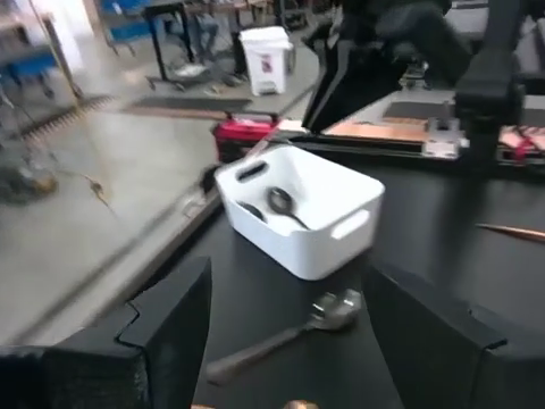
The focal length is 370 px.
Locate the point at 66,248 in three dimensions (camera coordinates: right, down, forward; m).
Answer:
(-1.131, 0.240, 1.952)

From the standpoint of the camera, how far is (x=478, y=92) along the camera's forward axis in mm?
541

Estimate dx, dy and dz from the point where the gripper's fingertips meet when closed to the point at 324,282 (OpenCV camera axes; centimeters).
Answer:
(5.5, 7.1, 32.3)

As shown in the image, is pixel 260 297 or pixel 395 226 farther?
pixel 395 226

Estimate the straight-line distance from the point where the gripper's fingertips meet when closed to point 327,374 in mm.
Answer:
266

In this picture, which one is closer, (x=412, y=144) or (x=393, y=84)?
(x=393, y=84)

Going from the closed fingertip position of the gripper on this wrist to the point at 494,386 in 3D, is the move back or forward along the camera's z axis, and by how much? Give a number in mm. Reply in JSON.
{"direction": "back", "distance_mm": 52}

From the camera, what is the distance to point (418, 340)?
0.08 metres

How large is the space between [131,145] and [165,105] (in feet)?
3.33

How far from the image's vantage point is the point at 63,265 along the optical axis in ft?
6.00

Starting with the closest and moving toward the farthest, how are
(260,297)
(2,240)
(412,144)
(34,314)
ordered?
(260,297), (412,144), (34,314), (2,240)

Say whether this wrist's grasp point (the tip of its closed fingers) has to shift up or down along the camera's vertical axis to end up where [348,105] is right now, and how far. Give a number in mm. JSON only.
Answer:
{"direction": "up", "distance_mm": 102}

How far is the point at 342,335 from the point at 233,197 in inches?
9.61

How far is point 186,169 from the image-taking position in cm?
260.4

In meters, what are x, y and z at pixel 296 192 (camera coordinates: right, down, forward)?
(0.036, -0.018, 0.564)

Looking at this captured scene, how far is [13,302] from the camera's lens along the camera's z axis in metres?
1.62

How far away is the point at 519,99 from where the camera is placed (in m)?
0.54

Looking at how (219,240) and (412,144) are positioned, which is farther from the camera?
(412,144)

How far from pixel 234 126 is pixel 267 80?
1747 millimetres

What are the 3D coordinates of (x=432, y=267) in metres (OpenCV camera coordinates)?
(0.187, 0.074, 0.439)

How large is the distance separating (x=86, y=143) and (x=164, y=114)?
81.9 centimetres

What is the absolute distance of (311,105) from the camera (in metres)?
0.33

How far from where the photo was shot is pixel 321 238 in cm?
40.0

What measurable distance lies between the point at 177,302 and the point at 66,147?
3651 mm

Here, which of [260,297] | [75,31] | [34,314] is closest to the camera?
[260,297]

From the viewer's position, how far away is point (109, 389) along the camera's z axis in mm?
45

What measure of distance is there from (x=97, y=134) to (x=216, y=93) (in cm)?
135.2
